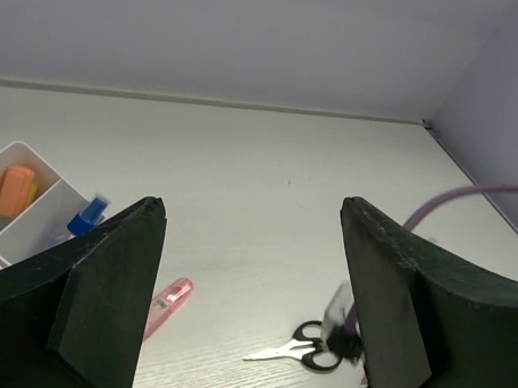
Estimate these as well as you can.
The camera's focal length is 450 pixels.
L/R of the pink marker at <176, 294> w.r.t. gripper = left
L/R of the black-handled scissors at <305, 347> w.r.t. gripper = right
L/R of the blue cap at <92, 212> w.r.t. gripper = left
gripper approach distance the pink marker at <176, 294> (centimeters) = 10
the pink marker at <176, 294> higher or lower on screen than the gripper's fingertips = lower
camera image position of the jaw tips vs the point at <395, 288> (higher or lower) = higher
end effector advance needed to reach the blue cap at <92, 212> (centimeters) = 13
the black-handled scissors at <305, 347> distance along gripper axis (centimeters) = 6
